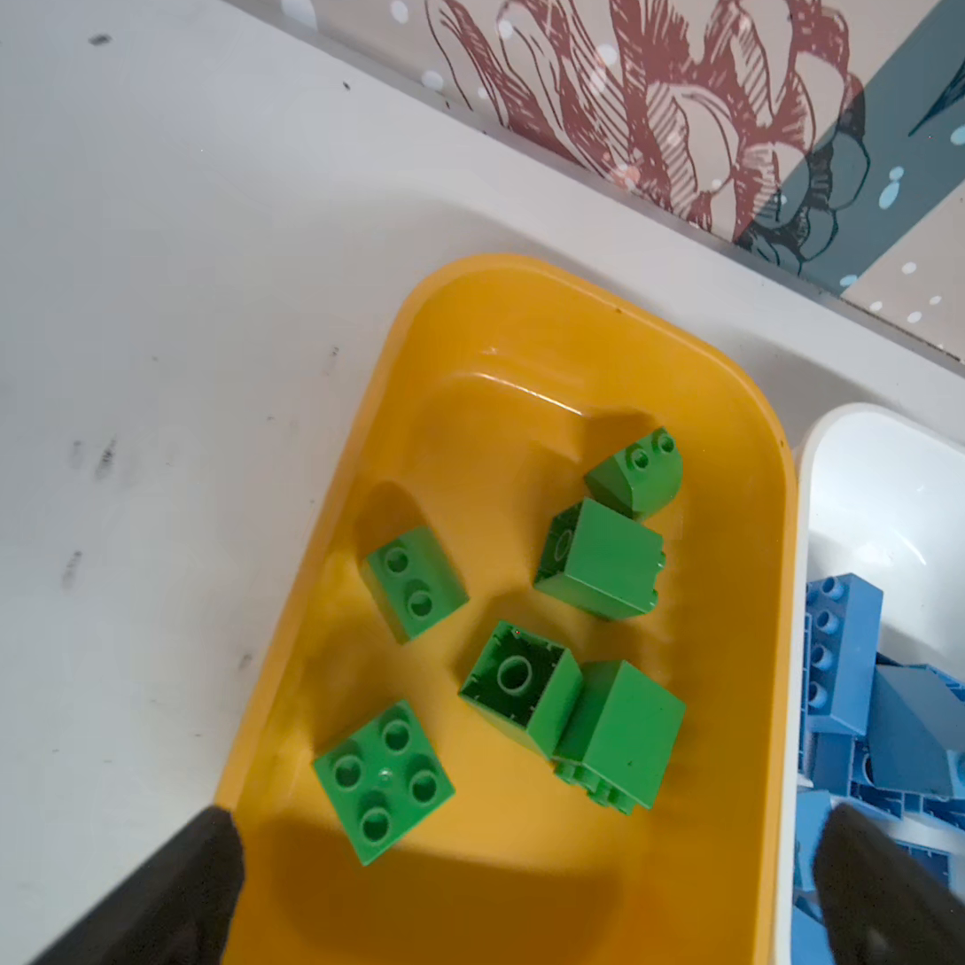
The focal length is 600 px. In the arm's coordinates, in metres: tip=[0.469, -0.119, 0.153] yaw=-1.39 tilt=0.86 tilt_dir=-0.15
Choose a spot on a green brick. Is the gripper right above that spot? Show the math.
Green brick: pixel (382, 775)
Going straight down, the gripper lands at: (402, 780)
Offset right in the image ≈ -0.006 m
Offset up in the image ≈ 0.001 m
Image right, in the arm's axes = (cos(yaw), sin(yaw)) = (cos(-1.39), sin(-1.39)) = (0.180, -0.984)
Image up, in the arm's axes = (-sin(yaw), cos(yaw)) = (0.984, 0.180)
Move = offset right * image right + offset up * image up = -0.006 * (0.180, -0.984) + 0.001 * (0.984, 0.180) = (0.000, 0.006) m
New position = tip + move = (0.469, -0.119) + (0.000, 0.006) = (0.469, -0.113) m
Distance to move = sqrt(0.000^2 + 0.006^2) = 0.006 m
Lined up (within 0.02 m)? 0.006 < 0.02, so yes
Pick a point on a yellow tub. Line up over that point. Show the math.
Yellow tub: pixel (541, 915)
Going straight down, the gripper lands at: (402, 780)
Offset right in the image ≈ 0.060 m
Offset up in the image ≈ -0.048 m
Image right, in the arm's axes = (cos(yaw), sin(yaw)) = (cos(-1.39), sin(-1.39)) = (0.180, -0.984)
Image up, in the arm's axes = (-sin(yaw), cos(yaw)) = (0.984, 0.180)
Move = offset right * image right + offset up * image up = 0.060 * (0.180, -0.984) + (-0.048) * (0.984, 0.180) = (-0.036, -0.068) m
New position = tip + move = (0.469, -0.119) + (-0.036, -0.068) = (0.433, -0.187) m
Distance to move = sqrt((-0.036)^2 + (-0.068)^2) = 0.077 m
Lined up to begin with (within 0.02 m)? 0.077 >= 0.02, so no
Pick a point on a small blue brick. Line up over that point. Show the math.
Small blue brick: pixel (843, 602)
Going straight down, the gripper lands at: (402, 780)
Offset right in the image ≈ 0.196 m
Offset up in the image ≈ 0.062 m
Image right, in the arm's axes = (cos(yaw), sin(yaw)) = (cos(-1.39), sin(-1.39)) = (0.180, -0.984)
Image up, in the arm's axes = (-sin(yaw), cos(yaw)) = (0.984, 0.180)
Move = offset right * image right + offset up * image up = 0.196 * (0.180, -0.984) + 0.062 * (0.984, 0.180) = (0.096, -0.182) m
New position = tip + move = (0.469, -0.119) + (0.096, -0.182) = (0.565, -0.301) m
Distance to move = sqrt(0.096^2 + (-0.182)^2) = 0.206 m
Lined up to begin with (within 0.02 m)? 0.206 >= 0.02, so no
